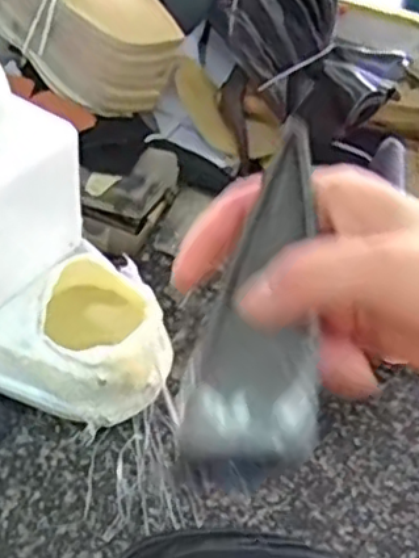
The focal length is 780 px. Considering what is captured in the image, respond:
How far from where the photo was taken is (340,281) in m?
0.274

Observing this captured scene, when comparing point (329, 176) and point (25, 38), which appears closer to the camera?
point (329, 176)

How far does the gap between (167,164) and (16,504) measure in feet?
0.868

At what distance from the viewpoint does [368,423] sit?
459 mm

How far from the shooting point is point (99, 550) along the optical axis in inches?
15.30

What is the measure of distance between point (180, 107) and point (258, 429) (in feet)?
1.245

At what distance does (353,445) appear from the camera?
0.447m

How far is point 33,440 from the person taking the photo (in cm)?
43.0

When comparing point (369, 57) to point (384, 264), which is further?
point (369, 57)

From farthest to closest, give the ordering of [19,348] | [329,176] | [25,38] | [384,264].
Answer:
1. [25,38]
2. [19,348]
3. [329,176]
4. [384,264]

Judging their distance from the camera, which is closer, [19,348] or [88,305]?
[19,348]

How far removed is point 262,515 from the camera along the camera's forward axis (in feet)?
1.345

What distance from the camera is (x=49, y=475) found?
41.5cm

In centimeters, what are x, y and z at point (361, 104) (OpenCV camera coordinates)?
(9.9, -11.3, 54.3)

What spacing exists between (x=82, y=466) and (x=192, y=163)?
0.943ft

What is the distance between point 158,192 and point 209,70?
0.146 meters

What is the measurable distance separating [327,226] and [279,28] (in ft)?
0.995

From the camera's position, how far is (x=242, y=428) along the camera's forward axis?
279 millimetres

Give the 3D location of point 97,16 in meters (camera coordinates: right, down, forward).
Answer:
(-0.074, -0.169, 0.532)

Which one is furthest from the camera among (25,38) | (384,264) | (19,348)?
(25,38)

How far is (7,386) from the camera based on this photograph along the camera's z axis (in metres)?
0.433

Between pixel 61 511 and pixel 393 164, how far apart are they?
1.111 ft

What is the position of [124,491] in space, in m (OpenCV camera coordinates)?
(-0.047, 0.117, 0.413)
